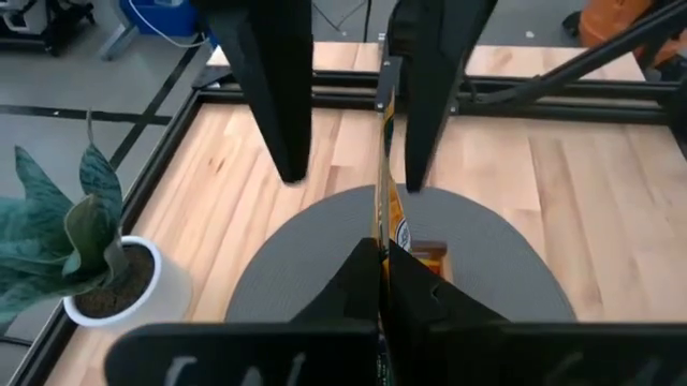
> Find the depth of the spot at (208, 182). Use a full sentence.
Looking through the camera, the spot at (208, 182) is about 49.7 cm away.
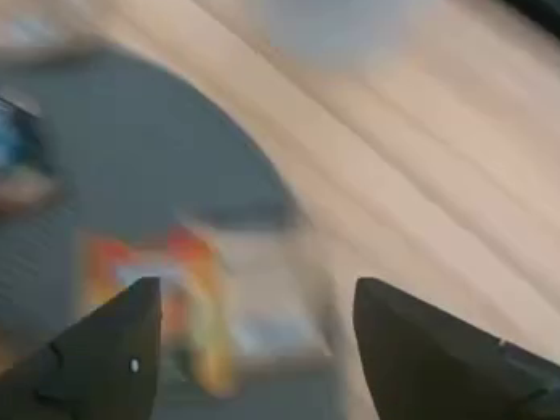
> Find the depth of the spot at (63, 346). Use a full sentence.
Looking through the camera, the spot at (63, 346) is about 6.9 cm away.
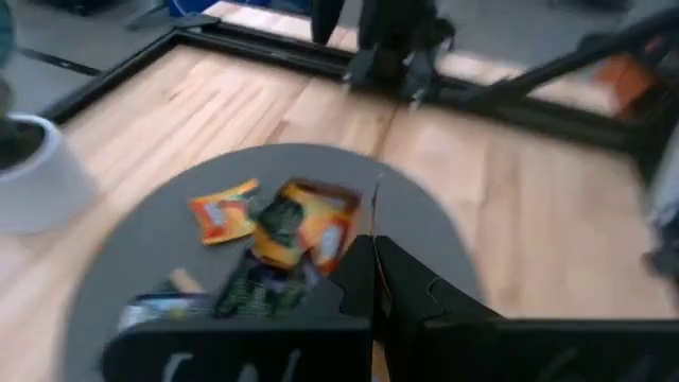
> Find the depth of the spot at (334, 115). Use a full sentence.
Looking through the camera, the spot at (334, 115) is about 48.8 cm away.
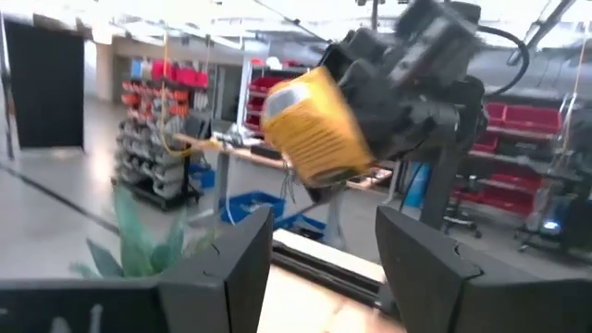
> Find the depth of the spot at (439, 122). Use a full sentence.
Looking through the camera, the spot at (439, 122) is about 26.0 cm away.
